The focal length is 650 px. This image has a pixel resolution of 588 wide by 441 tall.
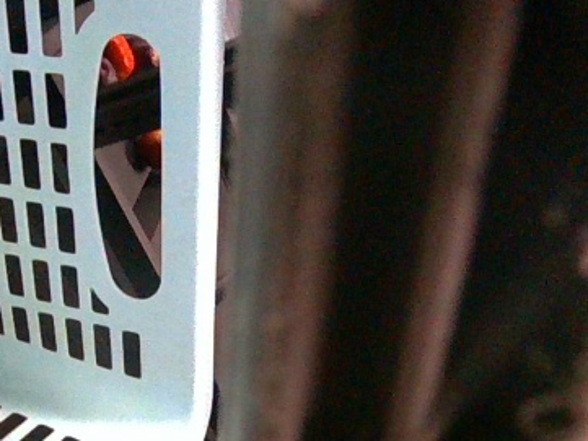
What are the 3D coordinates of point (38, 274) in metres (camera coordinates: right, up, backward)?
(-0.114, -0.024, -0.281)

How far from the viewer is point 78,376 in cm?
28.6

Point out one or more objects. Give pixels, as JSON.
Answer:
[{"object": "handle", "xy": [440, 288]}]

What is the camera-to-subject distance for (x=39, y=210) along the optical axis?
27.4 centimetres

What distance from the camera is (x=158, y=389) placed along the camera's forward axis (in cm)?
27.6

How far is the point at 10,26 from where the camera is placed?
0.829ft

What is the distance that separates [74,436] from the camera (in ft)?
0.898

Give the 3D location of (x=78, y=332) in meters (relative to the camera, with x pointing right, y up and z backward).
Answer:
(-0.097, -0.051, -0.283)

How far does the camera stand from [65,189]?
0.270 metres

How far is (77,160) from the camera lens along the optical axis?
10.24 inches

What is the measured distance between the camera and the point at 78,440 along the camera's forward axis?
27.3cm
